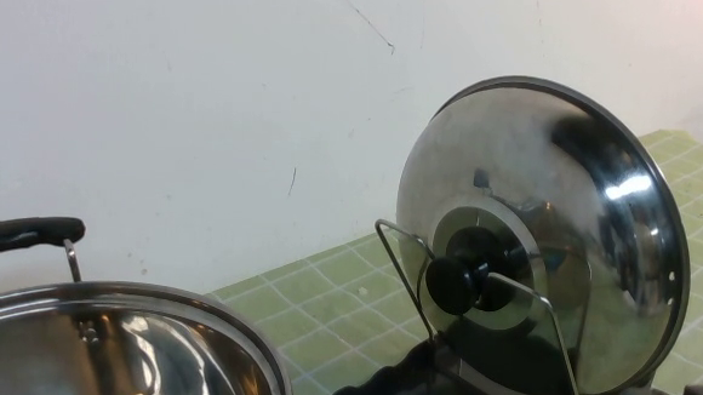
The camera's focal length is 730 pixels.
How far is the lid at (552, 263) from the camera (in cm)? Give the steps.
Real span ≈ 20.3 cm
Endpoints: (470, 87), (613, 391)
Span in the image = √((613 − 470)² + (391 − 87)²) = 336 px
Depth = focal length × real span ÷ span in the image = 730 × 20.3 ÷ 336 = 44.1 cm
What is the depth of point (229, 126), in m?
0.57
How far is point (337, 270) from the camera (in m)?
0.69
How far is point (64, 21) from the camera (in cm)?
46.4
